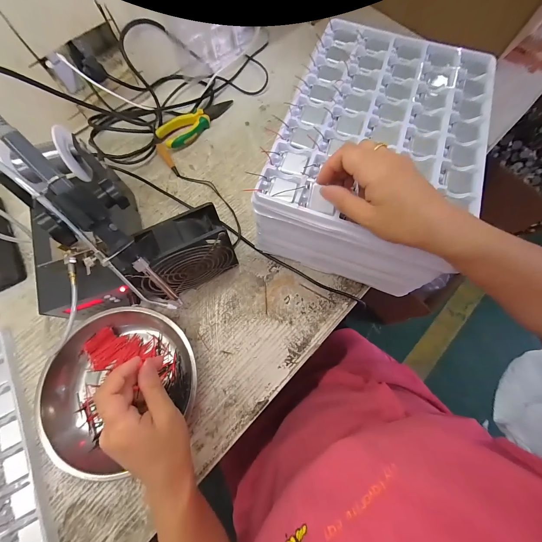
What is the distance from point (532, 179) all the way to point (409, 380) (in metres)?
0.689

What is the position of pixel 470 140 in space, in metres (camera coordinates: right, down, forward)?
(0.239, -0.156, 0.296)

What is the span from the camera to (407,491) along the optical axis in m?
0.214

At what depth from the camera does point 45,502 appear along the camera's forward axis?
0.943 ft

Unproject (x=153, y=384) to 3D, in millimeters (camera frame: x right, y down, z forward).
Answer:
(-119, 115, 251)

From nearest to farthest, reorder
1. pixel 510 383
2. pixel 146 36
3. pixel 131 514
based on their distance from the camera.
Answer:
1. pixel 510 383
2. pixel 131 514
3. pixel 146 36

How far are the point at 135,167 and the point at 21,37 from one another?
7.54 inches

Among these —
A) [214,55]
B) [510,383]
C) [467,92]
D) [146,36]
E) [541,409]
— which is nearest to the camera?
[541,409]

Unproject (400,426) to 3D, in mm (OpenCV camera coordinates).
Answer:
(154, 185, 295)

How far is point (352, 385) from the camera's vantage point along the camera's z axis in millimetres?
408

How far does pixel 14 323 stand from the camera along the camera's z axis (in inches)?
13.77

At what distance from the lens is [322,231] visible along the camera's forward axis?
277 mm

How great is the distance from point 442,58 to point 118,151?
1.679ft

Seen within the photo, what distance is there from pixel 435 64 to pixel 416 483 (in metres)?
0.482

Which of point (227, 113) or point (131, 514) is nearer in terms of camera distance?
point (131, 514)

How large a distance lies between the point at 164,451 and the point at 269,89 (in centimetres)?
58.0

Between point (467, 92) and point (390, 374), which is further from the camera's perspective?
point (390, 374)

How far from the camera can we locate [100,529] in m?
0.284

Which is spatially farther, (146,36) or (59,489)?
(146,36)

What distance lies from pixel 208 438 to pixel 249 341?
12.7cm

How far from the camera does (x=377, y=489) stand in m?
0.231

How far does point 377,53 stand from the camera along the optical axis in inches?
13.35

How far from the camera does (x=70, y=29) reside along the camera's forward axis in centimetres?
36.2
